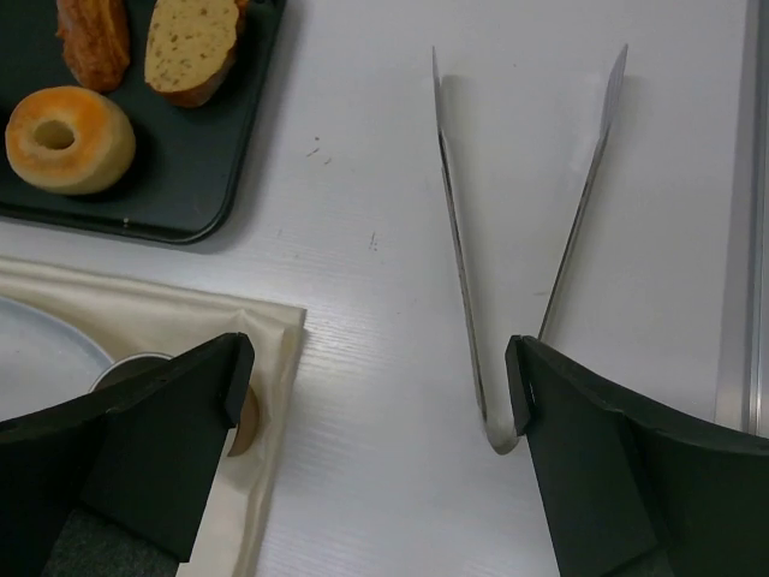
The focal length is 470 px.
> Report the depth value at the tan slice near (194, 33). Round it. Tell me briefly.
About 36 cm.
> The tan slice near (194, 33) sideways from the fingers: how far? Round it. Tell me briefly.
Best guess: 15 cm to the left.
> Is the oval white plate near (52, 363) left or right of the gripper, and by how much? Round it. Tell me briefly.
25 cm to the left, roughly.
> Can you tell how far the oval white plate near (52, 363) is from the camera? Round it. Answer in a sentence.
I'd estimate 34 cm.
